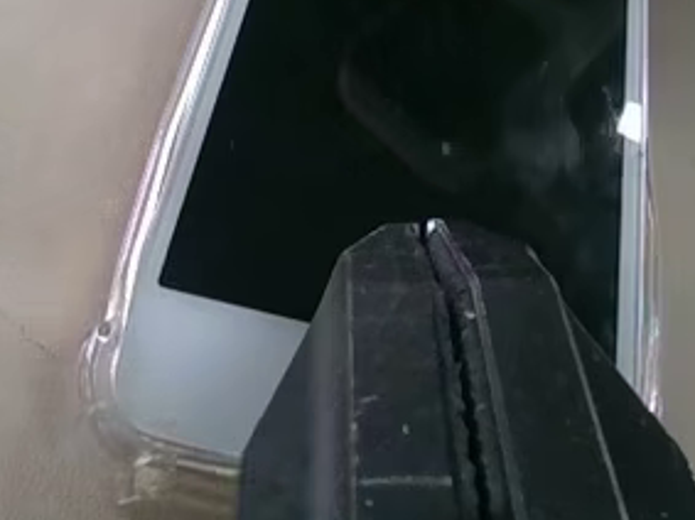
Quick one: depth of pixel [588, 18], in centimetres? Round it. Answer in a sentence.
The depth of pixel [588, 18] is 14 cm.
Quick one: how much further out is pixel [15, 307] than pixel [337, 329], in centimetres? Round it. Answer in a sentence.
Pixel [15, 307] sits deeper in the scene than pixel [337, 329], by 3 cm.
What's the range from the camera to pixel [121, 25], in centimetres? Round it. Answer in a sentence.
Pixel [121, 25] is at a depth of 13 cm.
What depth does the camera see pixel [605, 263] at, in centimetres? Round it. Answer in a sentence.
Measured from the camera, pixel [605, 263] is 11 cm away.
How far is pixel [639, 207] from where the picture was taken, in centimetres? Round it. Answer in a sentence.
The estimated depth of pixel [639, 207] from the camera is 12 cm.
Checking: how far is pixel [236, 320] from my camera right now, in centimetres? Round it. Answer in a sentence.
The estimated depth of pixel [236, 320] from the camera is 10 cm.
